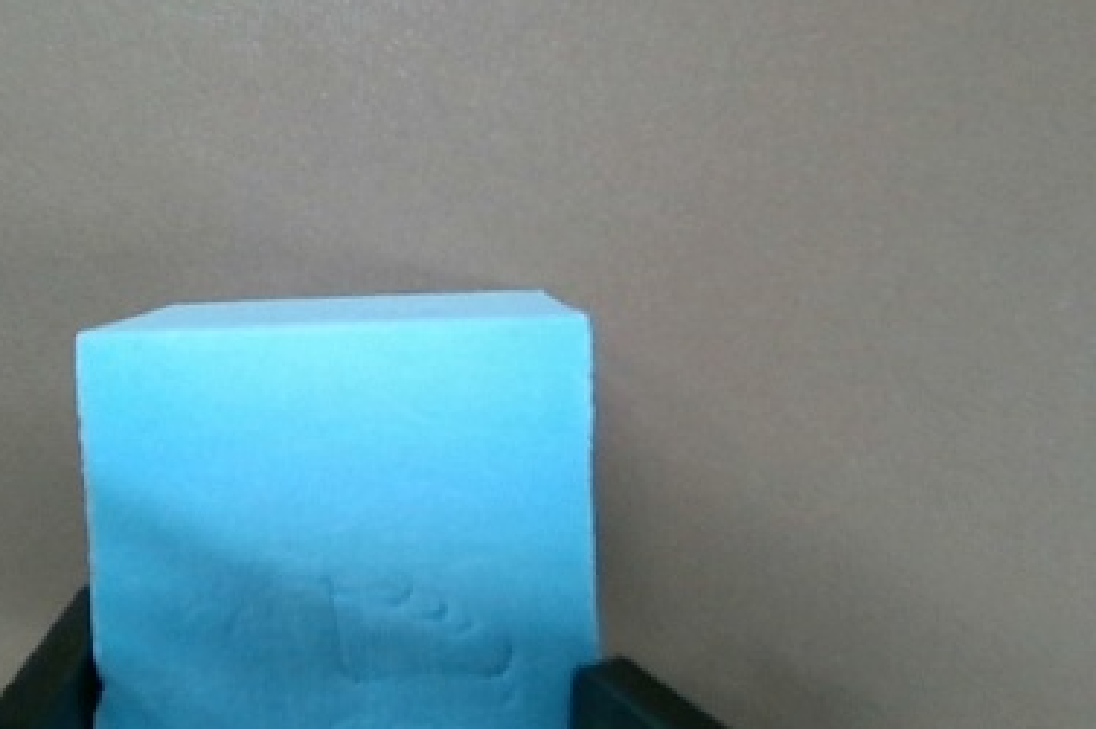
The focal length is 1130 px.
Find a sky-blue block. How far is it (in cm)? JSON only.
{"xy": [338, 489], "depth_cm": 13.5}
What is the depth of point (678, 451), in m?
0.189
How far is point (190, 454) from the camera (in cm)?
13.4
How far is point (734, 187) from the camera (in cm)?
19.0
